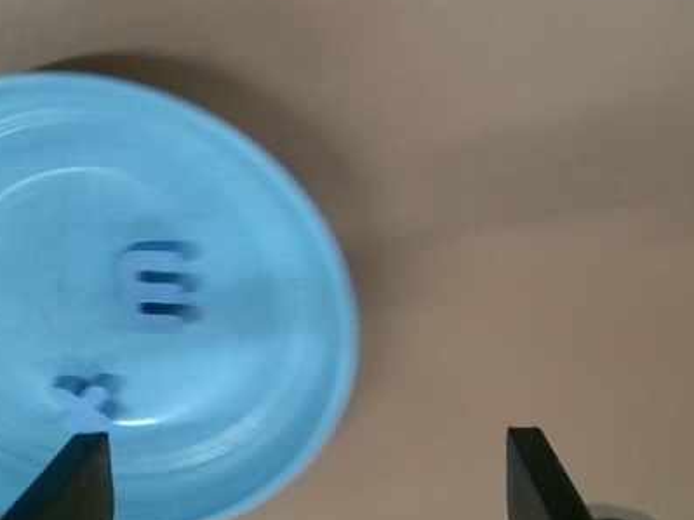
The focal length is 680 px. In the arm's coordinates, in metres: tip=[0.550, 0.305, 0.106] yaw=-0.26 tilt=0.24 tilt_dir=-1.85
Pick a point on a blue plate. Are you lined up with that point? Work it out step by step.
Blue plate: pixel (49, 256)
Going straight down, the gripper lands at: (322, 271)
Offset right in the image ≈ -0.105 m
Offset up in the image ≈ 0.004 m
Image right, in the arm's axes = (cos(yaw), sin(yaw)) = (cos(-0.26), sin(-0.26)) = (0.966, -0.257)
Image up, in the arm's axes = (-sin(yaw), cos(yaw)) = (0.257, 0.966)
Move = offset right · image right + offset up · image up = -0.105 · (0.966, -0.257) + 0.004 · (0.257, 0.966) = (-0.100, 0.031) m
Target = tip + move = (0.550, 0.305) + (-0.100, 0.031) = (0.450, 0.336) m
Distance to move = √((-0.100)² + 0.031²) = 0.105 m
Lined up (within 0.02 m)? 0.105 ≥ 0.02, so no
